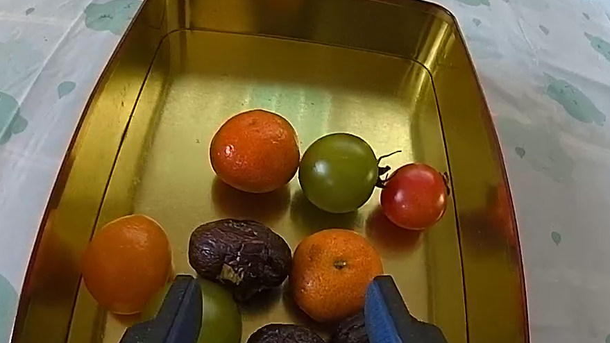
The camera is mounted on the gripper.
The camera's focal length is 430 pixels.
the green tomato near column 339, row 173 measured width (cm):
3.5
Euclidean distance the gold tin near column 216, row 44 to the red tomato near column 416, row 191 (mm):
155
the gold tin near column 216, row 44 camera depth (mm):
259
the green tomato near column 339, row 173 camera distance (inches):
7.2
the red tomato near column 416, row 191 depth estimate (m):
0.187
